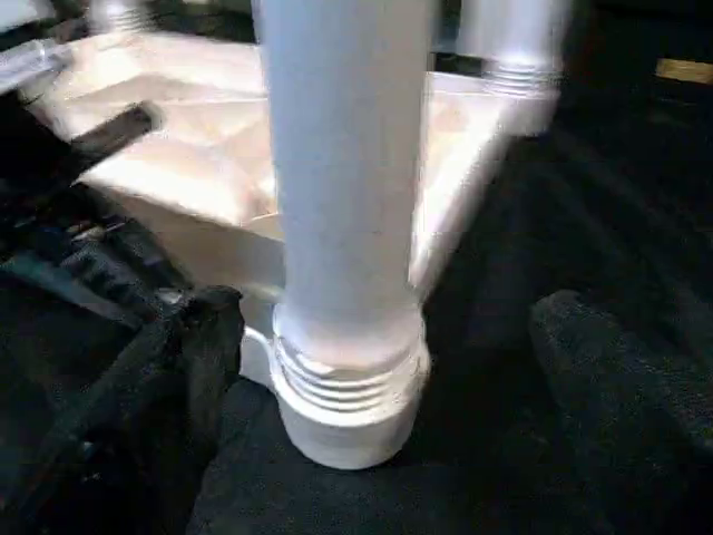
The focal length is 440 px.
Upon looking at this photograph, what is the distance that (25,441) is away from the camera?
174mm

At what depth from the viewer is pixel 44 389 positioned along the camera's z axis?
19.4 centimetres

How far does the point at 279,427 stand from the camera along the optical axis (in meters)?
0.179

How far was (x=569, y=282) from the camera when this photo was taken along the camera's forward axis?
0.248 meters

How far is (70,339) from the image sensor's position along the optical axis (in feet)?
0.715

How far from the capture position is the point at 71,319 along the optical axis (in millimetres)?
229

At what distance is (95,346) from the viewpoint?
21.4 cm

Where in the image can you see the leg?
[344, 188]
